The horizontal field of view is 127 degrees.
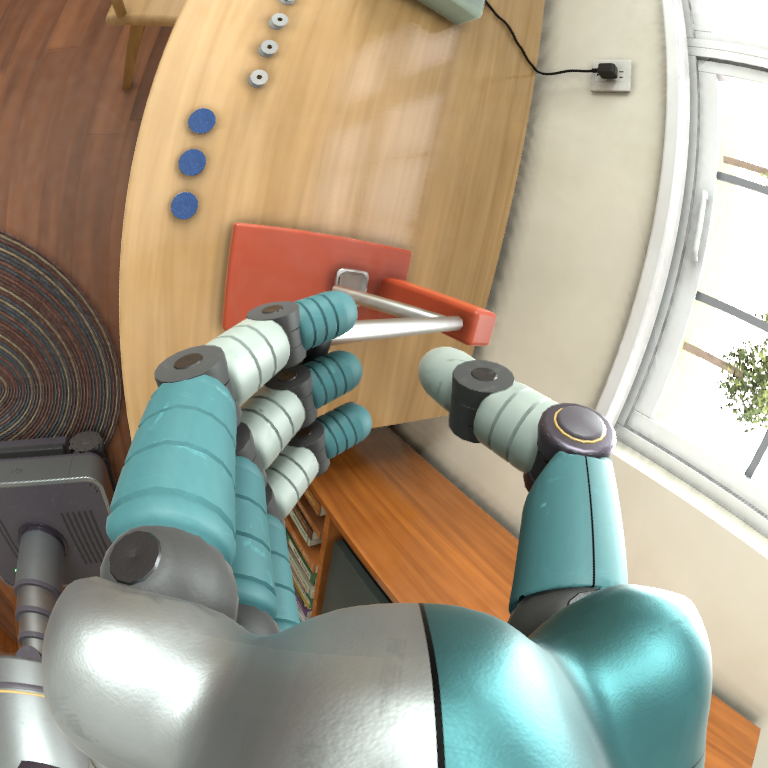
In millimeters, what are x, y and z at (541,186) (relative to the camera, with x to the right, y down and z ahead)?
(303, -380, 546)

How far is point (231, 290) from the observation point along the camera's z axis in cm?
36.5

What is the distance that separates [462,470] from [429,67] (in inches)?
31.41

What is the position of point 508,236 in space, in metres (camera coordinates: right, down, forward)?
(0.251, -0.297, 0.627)

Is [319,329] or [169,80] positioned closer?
[319,329]

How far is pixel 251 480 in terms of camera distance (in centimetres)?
11.9

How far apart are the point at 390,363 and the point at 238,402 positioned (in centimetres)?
46.0

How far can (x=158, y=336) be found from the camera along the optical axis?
0.349m

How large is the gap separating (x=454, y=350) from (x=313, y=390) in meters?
0.080

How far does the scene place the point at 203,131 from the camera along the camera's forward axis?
270 millimetres

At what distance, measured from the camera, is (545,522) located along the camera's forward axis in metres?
0.094

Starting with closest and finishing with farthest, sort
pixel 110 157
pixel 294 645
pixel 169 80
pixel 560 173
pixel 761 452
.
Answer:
pixel 294 645
pixel 169 80
pixel 761 452
pixel 560 173
pixel 110 157

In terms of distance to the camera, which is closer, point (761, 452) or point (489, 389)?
point (489, 389)

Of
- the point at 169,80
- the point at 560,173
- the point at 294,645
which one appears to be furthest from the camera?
the point at 560,173

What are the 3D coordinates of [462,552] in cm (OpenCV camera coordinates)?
(14.3, 30.6, 56.9)

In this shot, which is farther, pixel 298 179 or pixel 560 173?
pixel 560 173

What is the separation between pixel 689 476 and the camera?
425 millimetres

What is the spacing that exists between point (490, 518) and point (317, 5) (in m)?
0.926

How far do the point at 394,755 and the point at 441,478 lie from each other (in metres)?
0.791

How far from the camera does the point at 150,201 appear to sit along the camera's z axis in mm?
279

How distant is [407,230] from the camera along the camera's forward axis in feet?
1.586

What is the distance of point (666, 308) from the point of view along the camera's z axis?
0.453m

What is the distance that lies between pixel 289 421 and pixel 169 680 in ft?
0.436
